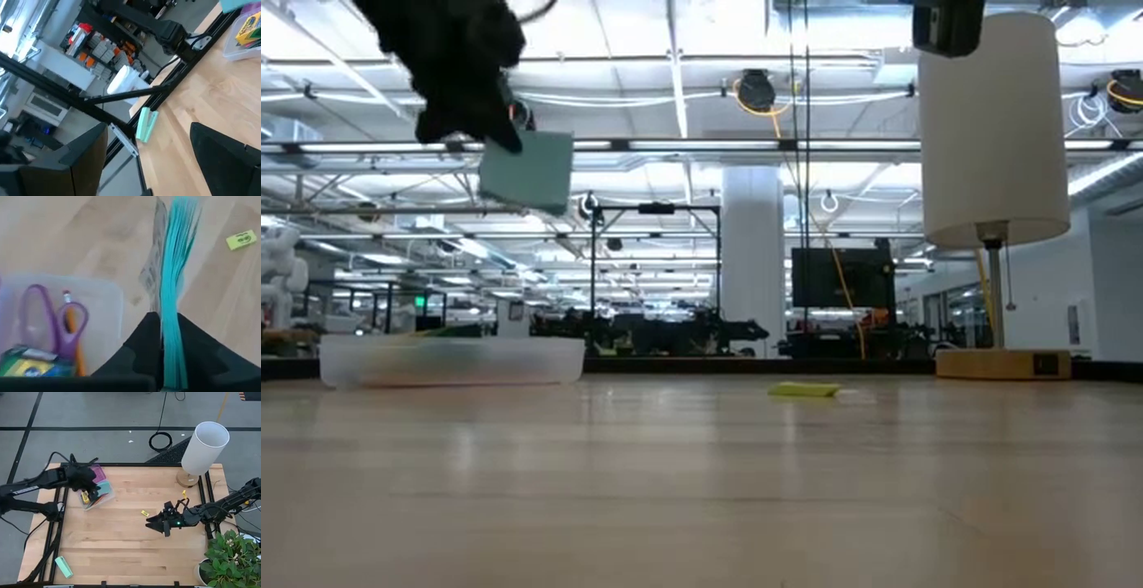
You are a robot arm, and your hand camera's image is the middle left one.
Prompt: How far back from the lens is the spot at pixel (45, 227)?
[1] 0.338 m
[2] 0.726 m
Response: 1

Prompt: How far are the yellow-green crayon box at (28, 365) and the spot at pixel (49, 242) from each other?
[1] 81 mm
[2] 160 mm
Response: 2

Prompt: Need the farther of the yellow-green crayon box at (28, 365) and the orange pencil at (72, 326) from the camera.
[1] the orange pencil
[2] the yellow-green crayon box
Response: 1

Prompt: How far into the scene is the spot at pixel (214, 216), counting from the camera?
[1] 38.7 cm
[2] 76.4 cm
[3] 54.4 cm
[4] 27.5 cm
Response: 1

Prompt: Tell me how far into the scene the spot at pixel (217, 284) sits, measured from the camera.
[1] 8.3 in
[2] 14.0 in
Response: 2

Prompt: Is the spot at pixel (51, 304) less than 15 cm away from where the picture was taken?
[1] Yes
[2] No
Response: 2

